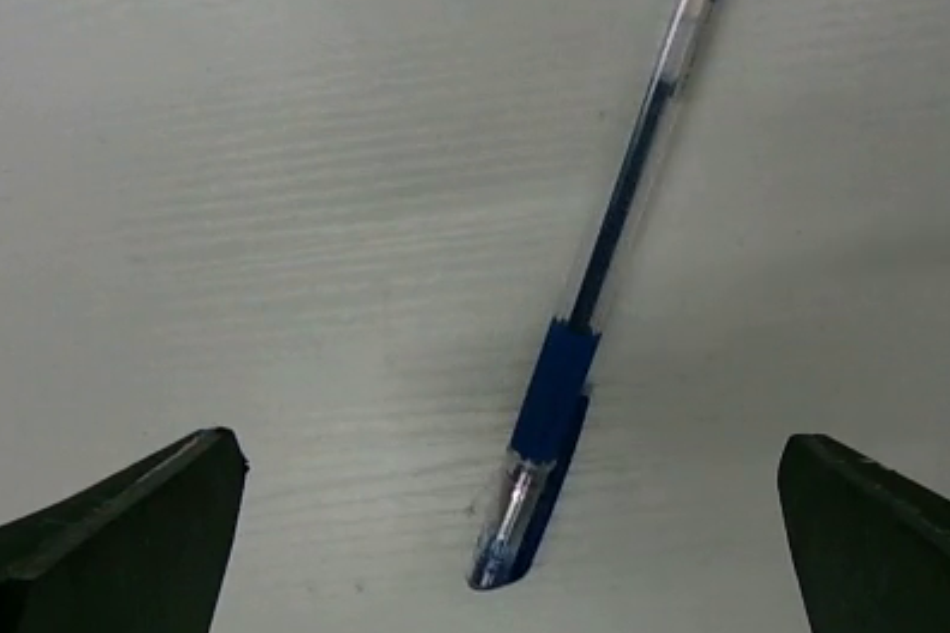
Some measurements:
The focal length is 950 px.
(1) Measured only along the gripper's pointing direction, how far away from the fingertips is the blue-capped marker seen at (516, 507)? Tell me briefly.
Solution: Still 0.020 m.
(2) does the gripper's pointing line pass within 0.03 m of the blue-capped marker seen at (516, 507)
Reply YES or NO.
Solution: NO
